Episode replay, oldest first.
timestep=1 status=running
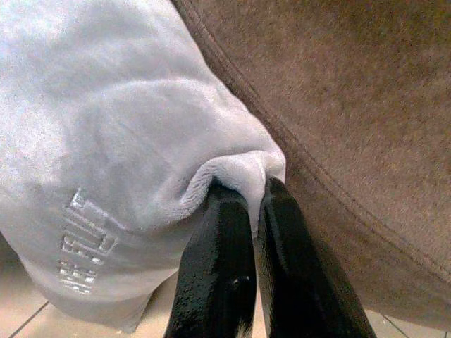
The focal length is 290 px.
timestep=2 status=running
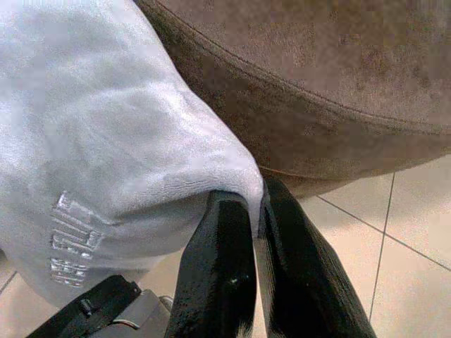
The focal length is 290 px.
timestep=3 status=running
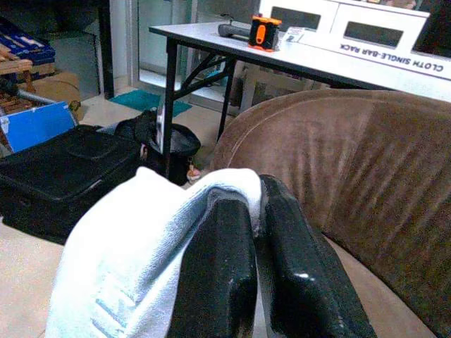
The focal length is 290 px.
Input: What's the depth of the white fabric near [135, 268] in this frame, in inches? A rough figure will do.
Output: 4 inches
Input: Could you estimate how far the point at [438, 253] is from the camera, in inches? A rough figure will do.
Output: 22 inches
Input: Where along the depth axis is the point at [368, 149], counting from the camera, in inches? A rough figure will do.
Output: 26 inches
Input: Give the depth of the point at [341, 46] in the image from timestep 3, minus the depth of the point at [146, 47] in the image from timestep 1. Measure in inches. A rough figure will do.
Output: 38 inches
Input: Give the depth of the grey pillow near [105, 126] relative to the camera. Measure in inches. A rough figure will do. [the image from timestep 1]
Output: 4 inches
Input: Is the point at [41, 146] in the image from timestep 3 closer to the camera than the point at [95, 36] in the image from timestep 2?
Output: No
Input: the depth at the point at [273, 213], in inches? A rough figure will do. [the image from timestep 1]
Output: 3 inches
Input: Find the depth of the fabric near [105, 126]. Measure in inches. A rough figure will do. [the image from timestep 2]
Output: 5 inches
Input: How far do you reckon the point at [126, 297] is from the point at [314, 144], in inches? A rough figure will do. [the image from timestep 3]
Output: 25 inches
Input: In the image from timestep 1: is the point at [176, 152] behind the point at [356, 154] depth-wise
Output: No
